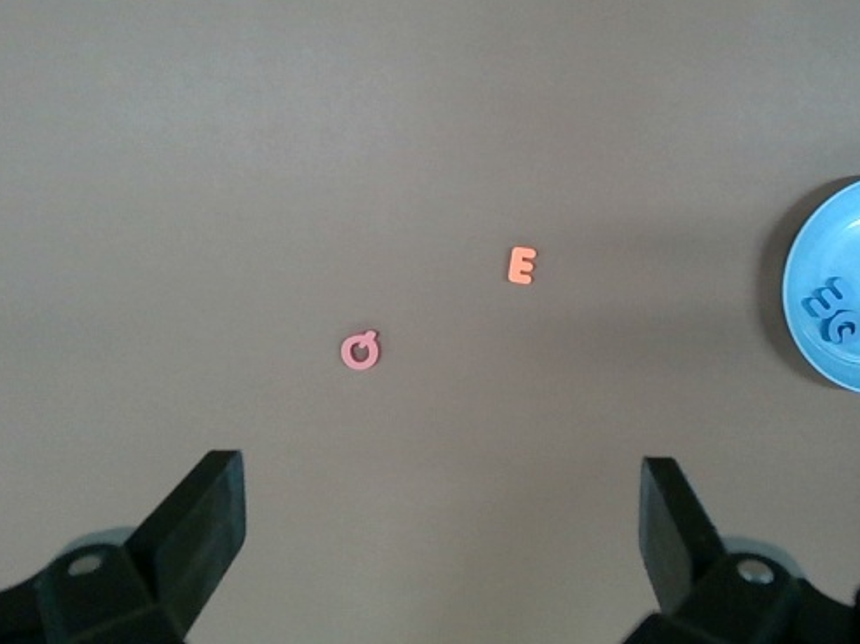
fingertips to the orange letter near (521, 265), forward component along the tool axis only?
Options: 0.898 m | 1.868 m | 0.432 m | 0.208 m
0.432 m

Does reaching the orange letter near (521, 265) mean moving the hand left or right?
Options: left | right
right

